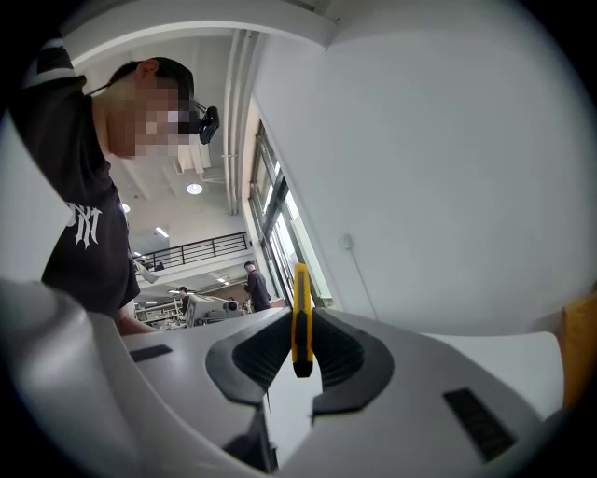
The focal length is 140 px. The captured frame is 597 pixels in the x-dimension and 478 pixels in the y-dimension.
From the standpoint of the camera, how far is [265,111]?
1.564 m

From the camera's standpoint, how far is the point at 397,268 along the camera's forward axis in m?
0.585

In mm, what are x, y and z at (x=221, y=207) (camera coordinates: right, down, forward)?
(-3245, -1246, 5309)

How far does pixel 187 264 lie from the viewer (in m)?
4.320

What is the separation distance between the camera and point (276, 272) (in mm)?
3493

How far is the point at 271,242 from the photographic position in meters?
3.464

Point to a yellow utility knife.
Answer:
(301, 317)

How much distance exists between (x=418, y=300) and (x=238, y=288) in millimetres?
7858

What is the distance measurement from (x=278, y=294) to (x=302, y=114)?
13.614ft

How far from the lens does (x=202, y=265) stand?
179.06 inches

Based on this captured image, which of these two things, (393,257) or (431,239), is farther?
(393,257)

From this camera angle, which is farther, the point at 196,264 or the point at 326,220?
the point at 196,264

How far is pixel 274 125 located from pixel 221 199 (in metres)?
4.993

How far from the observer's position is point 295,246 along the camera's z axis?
7.153ft

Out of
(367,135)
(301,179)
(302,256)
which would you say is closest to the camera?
(367,135)

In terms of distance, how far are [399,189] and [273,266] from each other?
364.7 centimetres

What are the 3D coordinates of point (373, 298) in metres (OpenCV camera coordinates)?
(0.431, 0.355, 0.739)

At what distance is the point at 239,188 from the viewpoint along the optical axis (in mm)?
4370
